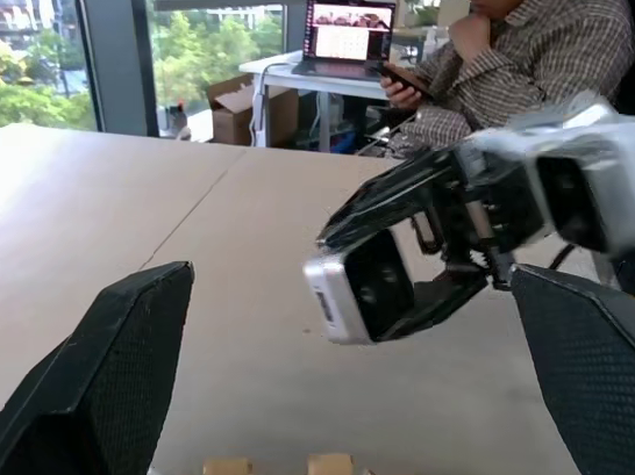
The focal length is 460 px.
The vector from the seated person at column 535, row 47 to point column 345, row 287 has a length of 1.100m.
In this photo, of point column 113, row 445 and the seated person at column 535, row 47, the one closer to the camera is point column 113, row 445.
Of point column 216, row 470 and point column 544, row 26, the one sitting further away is point column 544, row 26.
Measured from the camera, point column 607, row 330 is 0.071m away.
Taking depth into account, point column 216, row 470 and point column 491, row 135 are 0.191m apart.
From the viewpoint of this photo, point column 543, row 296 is 0.088m away.
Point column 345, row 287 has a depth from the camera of 0.170m.
